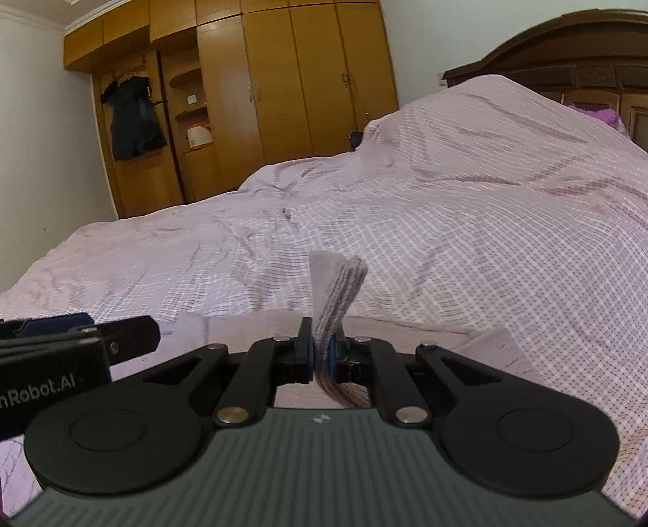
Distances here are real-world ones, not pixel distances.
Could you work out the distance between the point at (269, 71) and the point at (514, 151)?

approximately 229 cm

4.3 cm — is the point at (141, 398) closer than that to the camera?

no

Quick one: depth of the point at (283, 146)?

approximately 250 cm

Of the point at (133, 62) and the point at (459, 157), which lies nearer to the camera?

the point at (459, 157)

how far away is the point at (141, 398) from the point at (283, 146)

approximately 264 cm

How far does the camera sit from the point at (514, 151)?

approximately 62 cm

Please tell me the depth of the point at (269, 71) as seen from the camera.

approximately 225 cm

